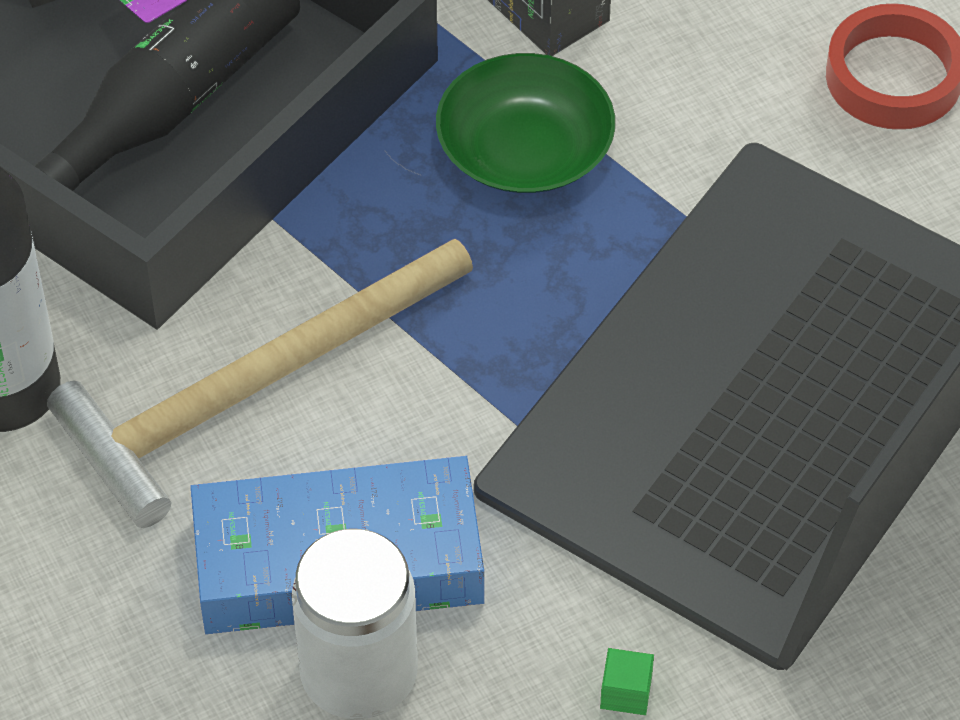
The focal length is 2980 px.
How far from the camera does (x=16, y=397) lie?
6.266 feet

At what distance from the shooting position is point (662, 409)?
1931 millimetres

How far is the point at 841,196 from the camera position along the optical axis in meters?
2.032

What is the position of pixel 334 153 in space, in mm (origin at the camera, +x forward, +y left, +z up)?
(2060, 101, 143)

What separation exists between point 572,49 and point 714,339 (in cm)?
27.8

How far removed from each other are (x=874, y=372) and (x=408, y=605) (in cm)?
38.5

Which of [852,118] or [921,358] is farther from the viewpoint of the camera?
[852,118]

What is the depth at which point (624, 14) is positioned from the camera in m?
2.144

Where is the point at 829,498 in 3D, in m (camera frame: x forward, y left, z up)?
(1.890, -0.222, -0.088)

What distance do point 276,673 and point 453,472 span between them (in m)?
0.168

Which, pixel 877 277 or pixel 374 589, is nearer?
pixel 374 589

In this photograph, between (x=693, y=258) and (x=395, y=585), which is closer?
(x=395, y=585)

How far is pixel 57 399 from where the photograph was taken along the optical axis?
6.301 ft

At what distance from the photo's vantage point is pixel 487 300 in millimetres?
1996

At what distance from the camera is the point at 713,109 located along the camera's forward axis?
2092 mm

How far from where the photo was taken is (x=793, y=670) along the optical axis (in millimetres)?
1833

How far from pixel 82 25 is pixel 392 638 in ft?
1.991
